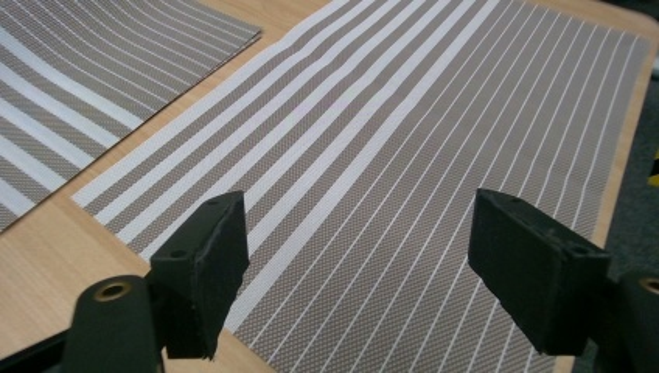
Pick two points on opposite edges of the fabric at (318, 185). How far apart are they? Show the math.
Physical size ≈ 37.2 cm
Opposite edges: (87, 185), (603, 185)
Apparent size = 603 − 87 = 516 px
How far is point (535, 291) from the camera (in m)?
0.07
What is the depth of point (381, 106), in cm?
28.4
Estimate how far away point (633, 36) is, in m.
0.35
